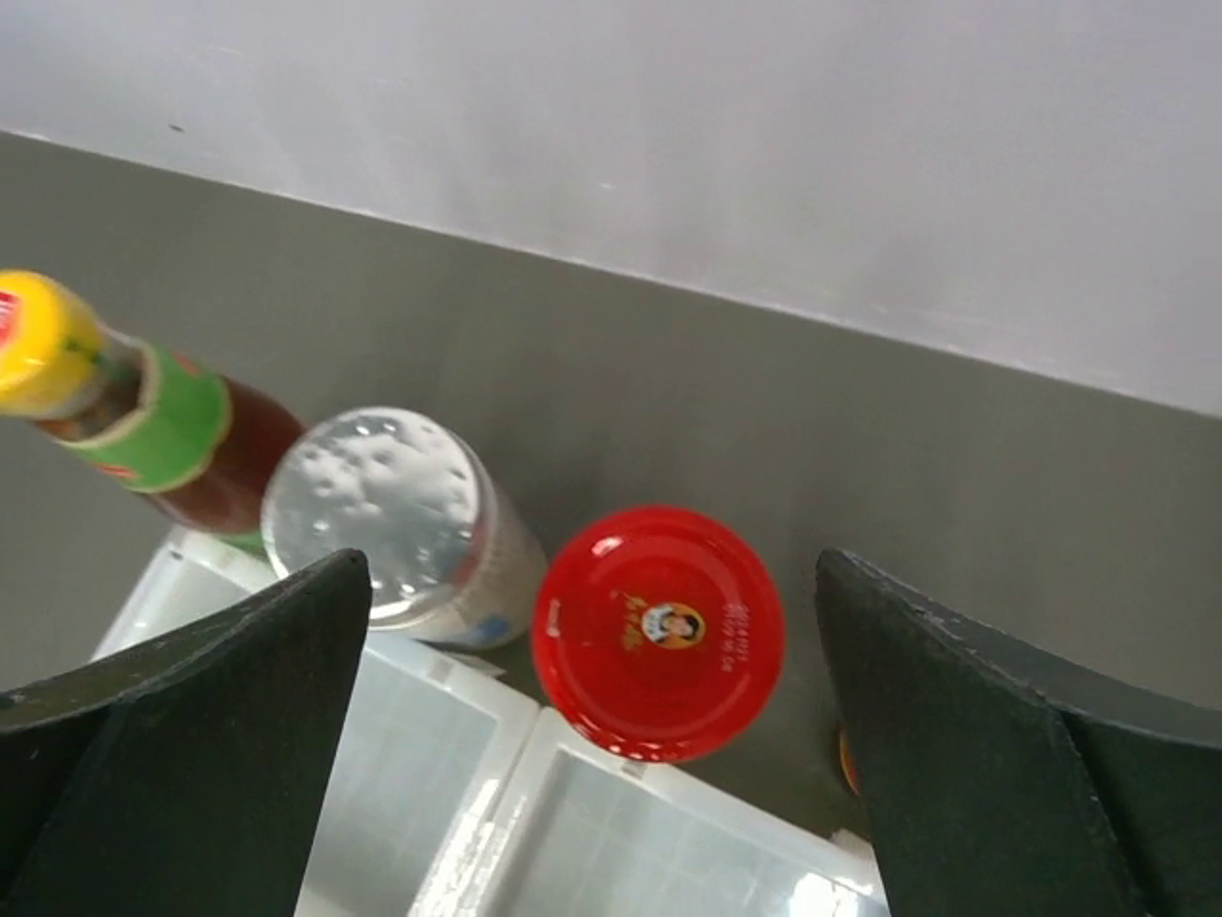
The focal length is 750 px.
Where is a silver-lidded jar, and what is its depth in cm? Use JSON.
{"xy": [379, 482], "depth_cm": 19.3}
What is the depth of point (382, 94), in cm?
30.3
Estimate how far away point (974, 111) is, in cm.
23.2
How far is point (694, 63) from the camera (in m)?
0.246
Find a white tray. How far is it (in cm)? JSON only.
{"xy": [596, 835], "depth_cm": 30.2}
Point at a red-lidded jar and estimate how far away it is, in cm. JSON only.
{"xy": [659, 619], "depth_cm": 19.5}
